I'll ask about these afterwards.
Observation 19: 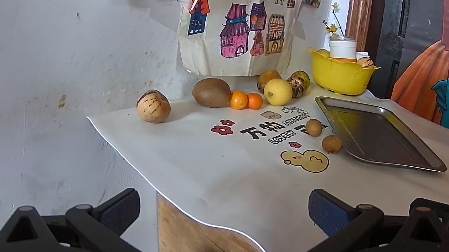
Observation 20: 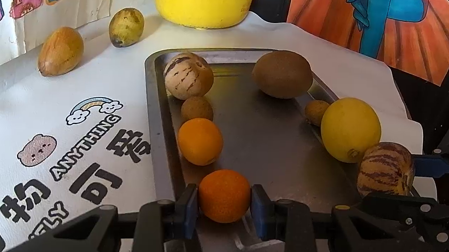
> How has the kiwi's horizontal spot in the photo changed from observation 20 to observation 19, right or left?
left
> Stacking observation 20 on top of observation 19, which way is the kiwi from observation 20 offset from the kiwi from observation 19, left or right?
right
